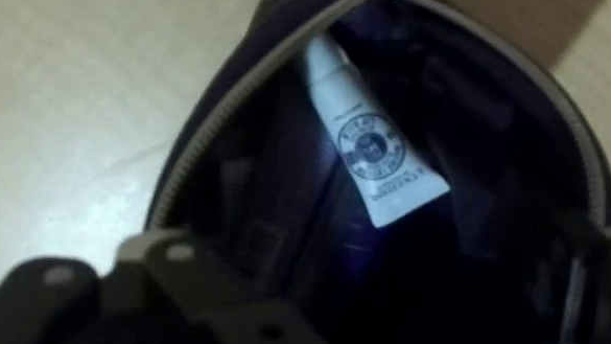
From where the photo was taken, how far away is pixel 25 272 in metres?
0.11

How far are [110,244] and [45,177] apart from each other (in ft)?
0.11

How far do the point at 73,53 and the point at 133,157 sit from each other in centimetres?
4.2

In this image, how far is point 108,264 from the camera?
282 millimetres

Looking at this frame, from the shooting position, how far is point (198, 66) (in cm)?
25.4

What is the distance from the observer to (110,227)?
0.28 m

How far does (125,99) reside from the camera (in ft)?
0.85

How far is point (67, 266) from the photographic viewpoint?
4.49 inches

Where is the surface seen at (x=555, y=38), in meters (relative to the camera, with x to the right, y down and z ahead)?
(0.079, -0.043, 0.253)

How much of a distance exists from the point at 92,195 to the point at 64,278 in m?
0.17

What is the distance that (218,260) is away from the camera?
0.402 ft

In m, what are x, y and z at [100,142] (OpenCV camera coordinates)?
(-0.072, -0.010, 0.264)

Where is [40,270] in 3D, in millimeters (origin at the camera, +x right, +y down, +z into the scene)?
(-40, 15, 112)

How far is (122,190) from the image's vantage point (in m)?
0.27

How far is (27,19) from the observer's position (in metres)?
0.25

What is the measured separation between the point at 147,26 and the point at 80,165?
5.7 centimetres
